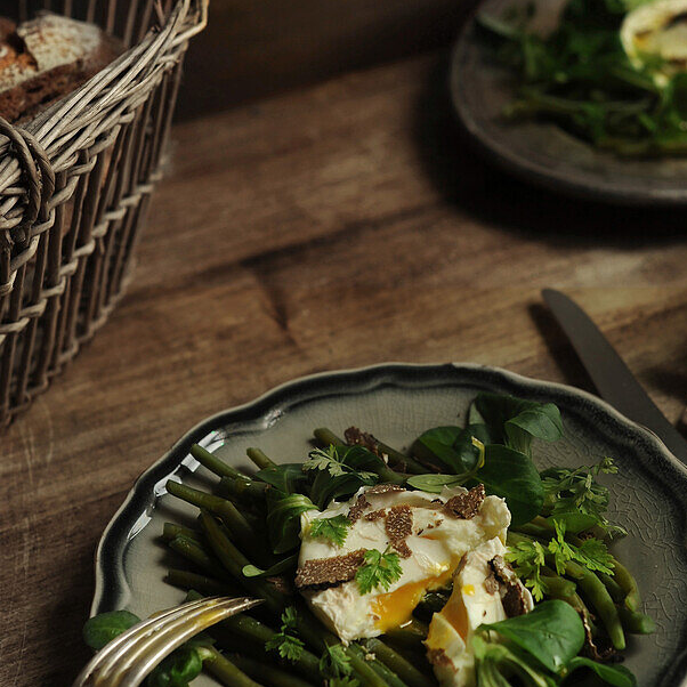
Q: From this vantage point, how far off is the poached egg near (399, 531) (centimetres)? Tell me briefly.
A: Around 65.3 cm.
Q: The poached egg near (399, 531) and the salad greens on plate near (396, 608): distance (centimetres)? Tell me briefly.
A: Roughly 2.9 cm in a straight line.
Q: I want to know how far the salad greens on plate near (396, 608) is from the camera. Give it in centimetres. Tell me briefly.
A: Maybe 64.1 cm.
